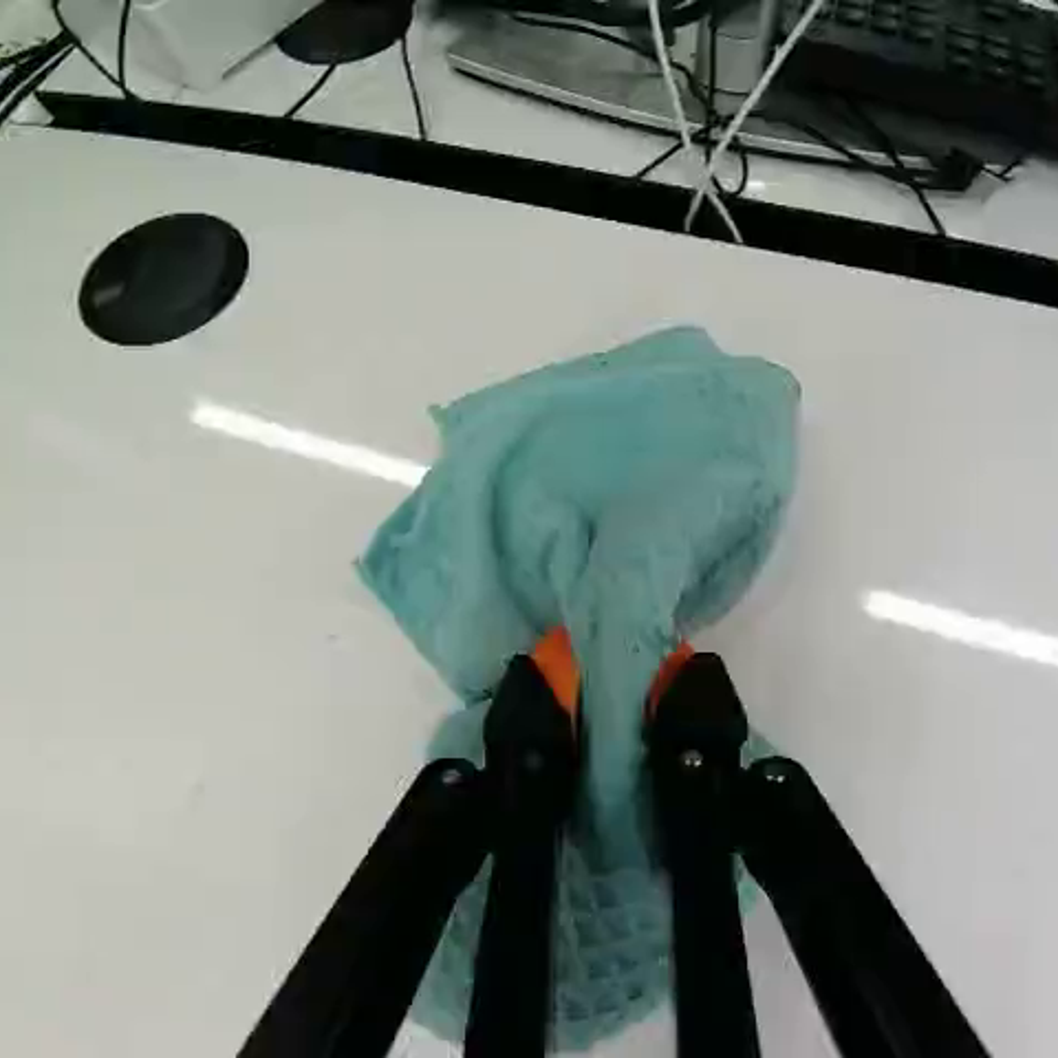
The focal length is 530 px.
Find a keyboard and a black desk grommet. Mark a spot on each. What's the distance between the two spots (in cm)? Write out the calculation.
Keyboard: pixel (1030, 91), depth ≈ 26.7 cm
Black desk grommet: pixel (162, 278), depth ≈ 27.1 cm
Offset across the image ≈ 46.7 cm
Depth offset = 27.1 − 26.7 = 0.4 cm
Distance = √(offset across the image² + depth offset²) = √(46.7² + 0.4²) = 46.7 cm
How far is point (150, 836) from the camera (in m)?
0.19
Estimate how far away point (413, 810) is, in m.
0.12
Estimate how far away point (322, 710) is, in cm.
20.1
